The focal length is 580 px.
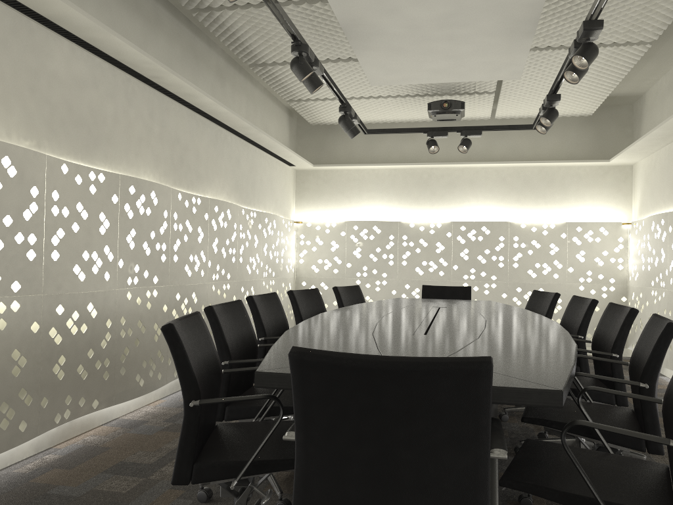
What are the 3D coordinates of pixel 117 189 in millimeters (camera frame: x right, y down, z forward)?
(-1229, -357, 3279)

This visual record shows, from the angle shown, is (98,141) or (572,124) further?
(572,124)

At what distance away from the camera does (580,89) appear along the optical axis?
16.9 feet

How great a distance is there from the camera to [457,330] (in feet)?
8.09

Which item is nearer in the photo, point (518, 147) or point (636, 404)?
point (636, 404)

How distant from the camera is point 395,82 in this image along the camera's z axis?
155 inches

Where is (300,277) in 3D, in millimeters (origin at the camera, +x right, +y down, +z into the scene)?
(-415, 293, 6751)

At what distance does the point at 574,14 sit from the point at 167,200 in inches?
111

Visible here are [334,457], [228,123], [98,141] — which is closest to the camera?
[334,457]

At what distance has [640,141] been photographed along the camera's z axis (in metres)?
5.01

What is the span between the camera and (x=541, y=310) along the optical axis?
418 centimetres

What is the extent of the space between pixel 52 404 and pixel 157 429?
1.98 ft

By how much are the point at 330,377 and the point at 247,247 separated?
13.6 feet

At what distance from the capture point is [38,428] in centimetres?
269

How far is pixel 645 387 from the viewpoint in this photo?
1968mm

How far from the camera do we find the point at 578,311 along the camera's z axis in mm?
3527

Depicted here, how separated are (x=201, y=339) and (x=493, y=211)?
508 centimetres

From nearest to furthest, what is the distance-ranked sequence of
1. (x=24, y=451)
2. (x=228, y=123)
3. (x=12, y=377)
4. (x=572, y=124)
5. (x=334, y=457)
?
(x=334, y=457) → (x=12, y=377) → (x=24, y=451) → (x=228, y=123) → (x=572, y=124)

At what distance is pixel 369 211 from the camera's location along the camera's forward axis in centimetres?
675

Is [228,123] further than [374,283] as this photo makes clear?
No

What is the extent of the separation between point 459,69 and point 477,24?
69cm

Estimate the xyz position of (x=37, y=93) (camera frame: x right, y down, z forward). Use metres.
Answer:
(-1.40, -0.74, 2.73)

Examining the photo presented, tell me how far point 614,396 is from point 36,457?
2668 mm
